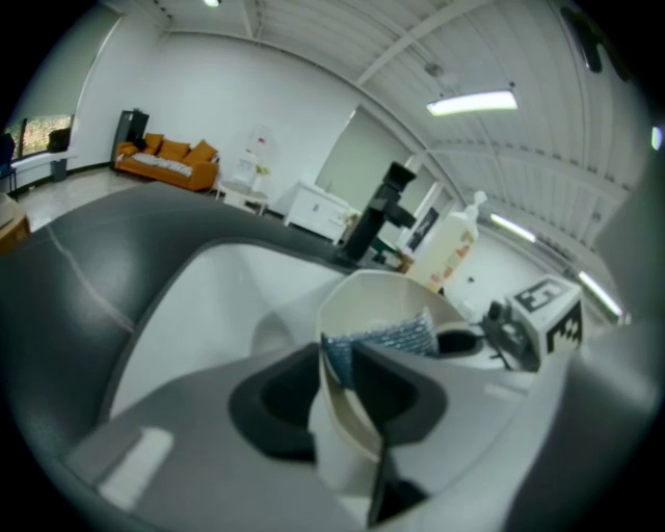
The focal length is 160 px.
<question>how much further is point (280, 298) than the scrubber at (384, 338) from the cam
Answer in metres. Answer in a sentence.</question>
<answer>Relative to the camera, point (280, 298) is deeper than the scrubber at (384, 338) by 0.079 m.</answer>
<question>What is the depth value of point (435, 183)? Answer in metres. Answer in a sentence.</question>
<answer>The z-distance from the camera to point (435, 183) is 3.082 m.</answer>
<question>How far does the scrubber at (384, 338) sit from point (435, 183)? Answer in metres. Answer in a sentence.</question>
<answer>The distance of point (435, 183) from the scrubber at (384, 338) is about 4.262 m.</answer>
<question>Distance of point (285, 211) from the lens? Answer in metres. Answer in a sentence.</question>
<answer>As far as I can tell, point (285, 211) is 2.612 m from the camera.</answer>
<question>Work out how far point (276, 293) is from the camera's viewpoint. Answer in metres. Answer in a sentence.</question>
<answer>Point (276, 293) lies at roughly 0.222 m from the camera.</answer>
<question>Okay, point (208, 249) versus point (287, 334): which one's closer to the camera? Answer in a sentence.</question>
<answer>From the camera's viewpoint, the closer of point (208, 249) and point (287, 334) is point (208, 249).</answer>
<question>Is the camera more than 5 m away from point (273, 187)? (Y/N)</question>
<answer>N</answer>
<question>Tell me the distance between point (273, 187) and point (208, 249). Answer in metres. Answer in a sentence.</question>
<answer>The real-world distance between point (273, 187) and point (208, 249) is approximately 2.665 m.</answer>
